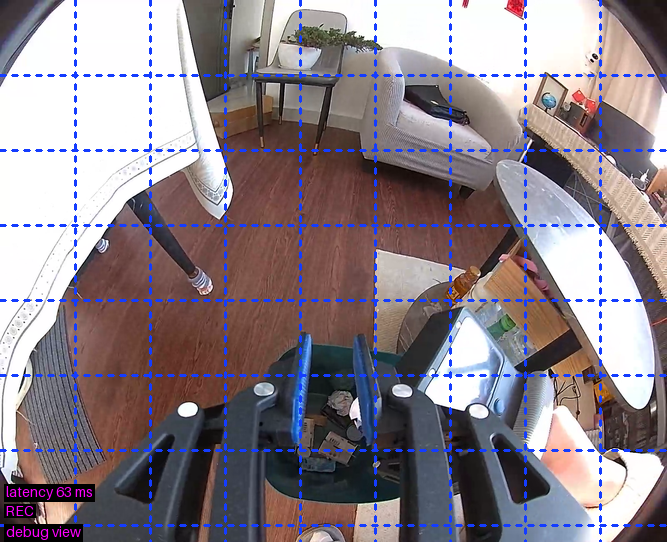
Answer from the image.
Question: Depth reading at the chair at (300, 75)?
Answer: 89.8 cm

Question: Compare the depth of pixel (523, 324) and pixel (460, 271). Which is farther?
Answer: pixel (460, 271)

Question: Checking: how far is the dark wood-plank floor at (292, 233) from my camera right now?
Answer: 86.3 cm

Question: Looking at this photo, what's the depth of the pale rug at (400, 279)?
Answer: 81.1 cm

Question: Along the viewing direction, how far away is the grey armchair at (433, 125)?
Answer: 88.6 cm

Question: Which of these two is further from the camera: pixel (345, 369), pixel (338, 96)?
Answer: pixel (338, 96)

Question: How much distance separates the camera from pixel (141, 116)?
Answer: 20.3 cm

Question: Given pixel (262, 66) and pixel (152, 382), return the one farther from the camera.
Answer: pixel (262, 66)

